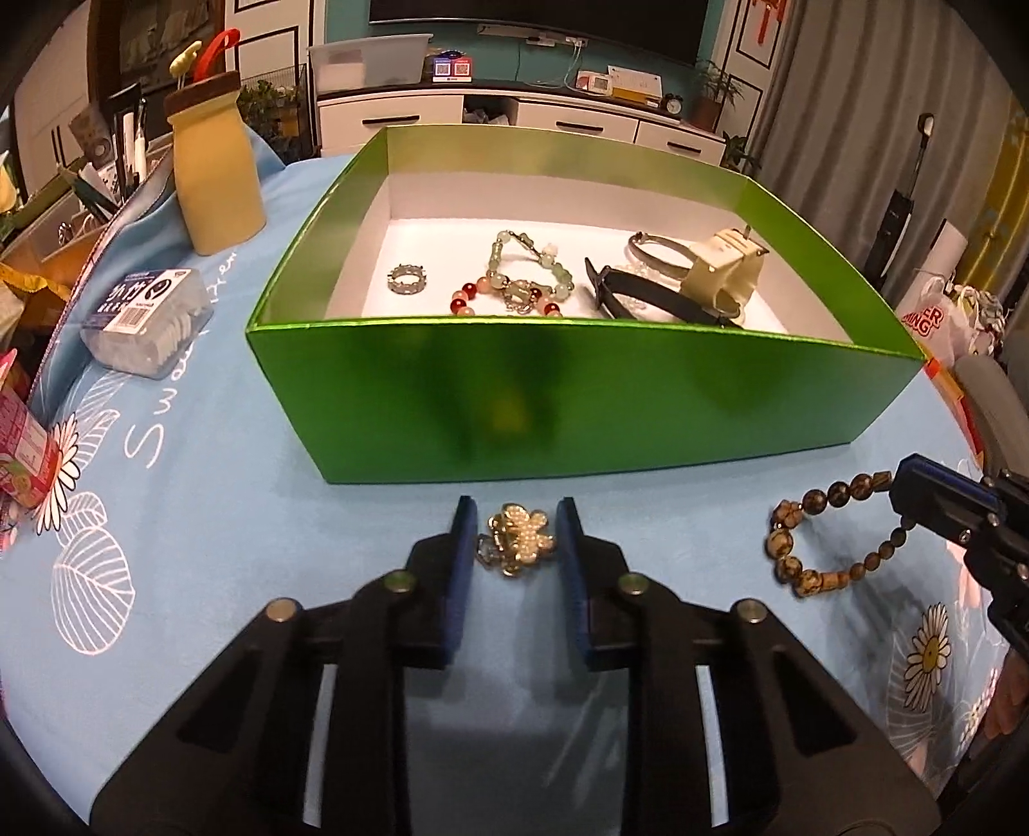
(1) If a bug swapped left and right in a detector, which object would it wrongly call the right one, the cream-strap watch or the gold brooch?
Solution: The gold brooch
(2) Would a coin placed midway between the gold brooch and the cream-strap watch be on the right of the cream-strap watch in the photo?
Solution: No
